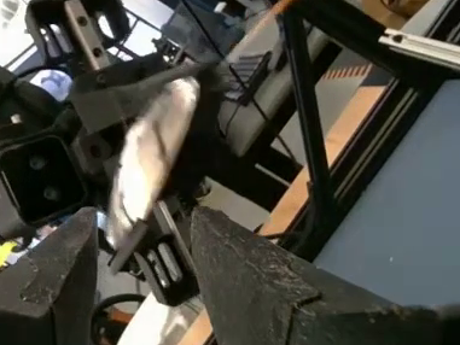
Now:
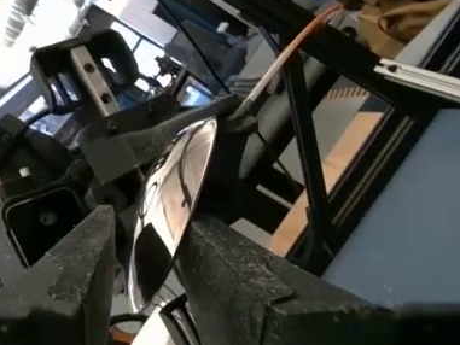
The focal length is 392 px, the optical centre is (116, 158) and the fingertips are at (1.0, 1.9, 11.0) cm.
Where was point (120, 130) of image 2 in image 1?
[108, 84]
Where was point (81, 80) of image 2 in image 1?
[74, 32]
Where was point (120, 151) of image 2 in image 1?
[107, 103]
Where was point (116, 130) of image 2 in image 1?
[105, 84]
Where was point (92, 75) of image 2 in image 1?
[84, 28]
